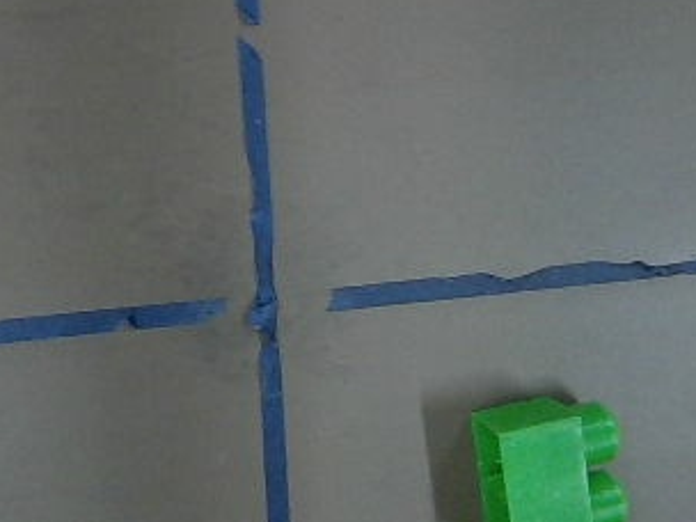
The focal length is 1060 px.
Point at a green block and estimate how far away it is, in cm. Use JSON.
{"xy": [541, 447], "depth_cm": 44.5}
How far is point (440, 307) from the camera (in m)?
0.47
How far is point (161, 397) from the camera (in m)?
0.45
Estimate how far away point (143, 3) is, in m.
0.43
